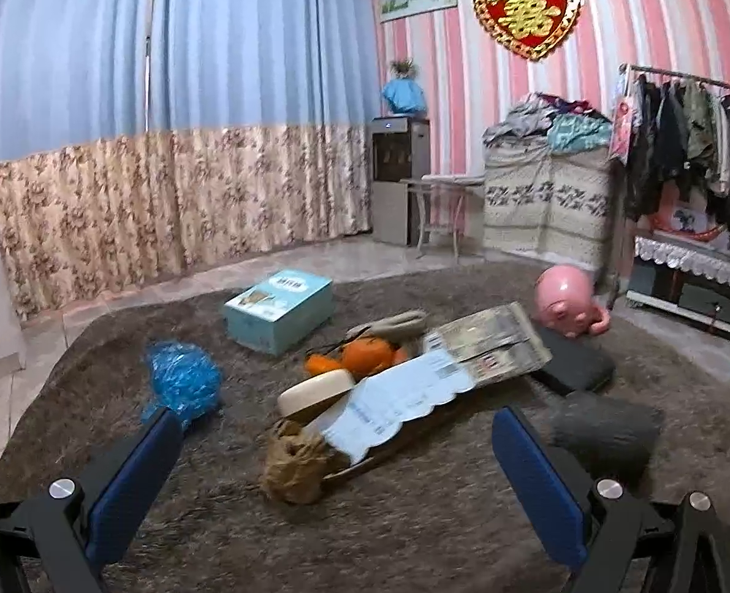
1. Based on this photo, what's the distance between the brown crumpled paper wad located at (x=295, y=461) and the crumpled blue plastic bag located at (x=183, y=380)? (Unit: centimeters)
12.0 centimeters.
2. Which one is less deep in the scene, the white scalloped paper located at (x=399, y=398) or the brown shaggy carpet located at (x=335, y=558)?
The brown shaggy carpet.
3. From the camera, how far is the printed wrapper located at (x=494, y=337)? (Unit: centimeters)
33.6 centimeters.
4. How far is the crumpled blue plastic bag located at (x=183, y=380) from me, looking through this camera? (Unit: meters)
0.263 meters.
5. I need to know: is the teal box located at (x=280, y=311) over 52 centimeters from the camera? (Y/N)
N.
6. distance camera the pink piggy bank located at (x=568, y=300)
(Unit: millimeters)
394 millimeters.
